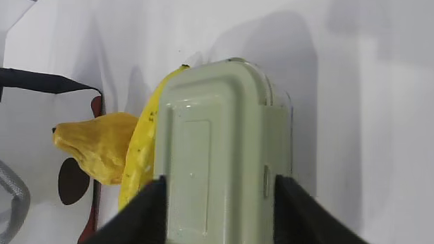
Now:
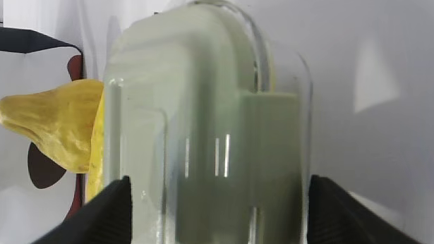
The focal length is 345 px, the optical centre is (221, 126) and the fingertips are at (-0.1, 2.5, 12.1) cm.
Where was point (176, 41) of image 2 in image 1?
[219, 80]
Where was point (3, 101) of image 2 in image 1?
[60, 126]
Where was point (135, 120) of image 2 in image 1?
[186, 129]
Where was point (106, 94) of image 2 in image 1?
[161, 115]
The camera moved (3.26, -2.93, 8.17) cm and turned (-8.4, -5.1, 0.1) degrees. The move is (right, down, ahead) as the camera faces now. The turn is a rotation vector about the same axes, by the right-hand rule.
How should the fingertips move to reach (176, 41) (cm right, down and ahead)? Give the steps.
Match in image 1: (219, 80)
Lens distortion: small
Without the rotation = (219, 80) rotated by (8.4, 5.1, -0.1) degrees = (250, 27)
Disparity in x = 250 − 176 = 74 px
Pixels from centre = 250 − 221 = 29 px
Depth = (focal length × move right − pixels from centre × move ahead) ÷ disparity = (345 × 3.26 − 29 × 8.17) ÷ 74 = (1124.7 − 236.93) ÷ 74 = 887.77 ÷ 74 = 12.0 cm
Right of the camera = (x − centre x) × depth ÷ focal length = (176 − 221) × 12.0 ÷ 345 = -1.6 cm
Down from the camera = (y − centre y) × depth ÷ focal length = (41 − 126) × 12.0 ÷ 345 = -3.0 cm
From the fingertips = (right, down, depth) − fingertips = (-1.6, -3.0, 12.0) − (-0.1, 2.5, 12.1) = (-1.5, -5.5, -0.1) cm
Would the fingertips close on that exact spot? no
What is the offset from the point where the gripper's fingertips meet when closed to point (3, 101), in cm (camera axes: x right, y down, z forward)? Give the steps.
Match in image 1: (60, 126)
Lens distortion: small
Without the rotation = (60, 126) rotated by (8.4, 5.1, -0.1) degrees = (95, 76)
Disparity in x = 95 − 3 = 92 px
Pixels from centre = 95 − 221 = -126 px
Depth = (focal length × move right − pixels from centre × move ahead) ÷ disparity = (345 × 3.26 − (-126) × 8.17) ÷ 92 = (1124.7 − (-1029.42)) ÷ 92 = 2154.12 ÷ 92 = 23.4 cm
Right of the camera ≈ -14.5 cm
Down from the camera ≈ -1.7 cm
From the fingertips = (right, down, depth) − fingertips = (-14.5, -1.7, 23.4) − (-0.1, 2.5, 12.1) = (-14.4, -4.2, 11.3) cm
Would the fingertips close on that exact spot? no
